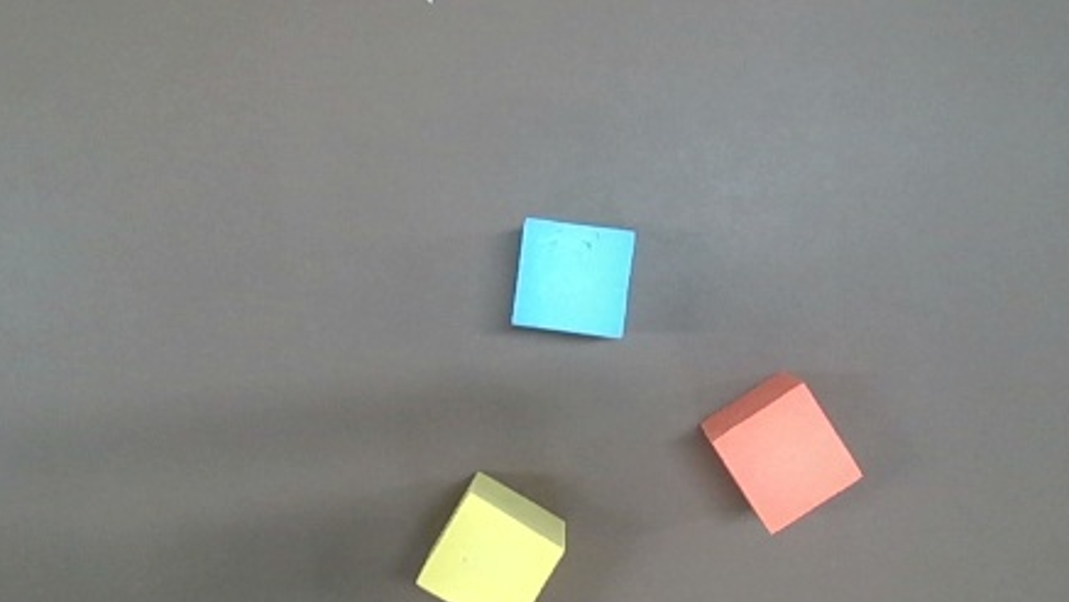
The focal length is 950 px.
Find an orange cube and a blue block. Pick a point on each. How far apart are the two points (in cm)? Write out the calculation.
Orange cube: at (774, 439), depth ~ 52.4 cm
Blue block: at (573, 272), depth ~ 51.6 cm
Offset across the image ~ 14.4 cm
Depth offset = 52.4 - 51.6 = 0.8 cm
Total distance = sqrt(offset across the image**2 + depth offset**2) = sqrt(14.4**2 + 0.8**2) = 14.4 cm
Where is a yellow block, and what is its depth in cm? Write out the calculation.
Location: (492, 561)
Edges: (445, 526), (545, 584)
Apparent size = sqrt((545 - 445)**2 + (584 - 526)**2) = 116 px
Real size ~ 6.3 cm
Depth = focal length * real size / apparent size = 950 * 6.3 / 116 = 51.6 cm
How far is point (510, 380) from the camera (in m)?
0.577
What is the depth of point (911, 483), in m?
0.576
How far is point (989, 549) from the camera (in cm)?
57.6
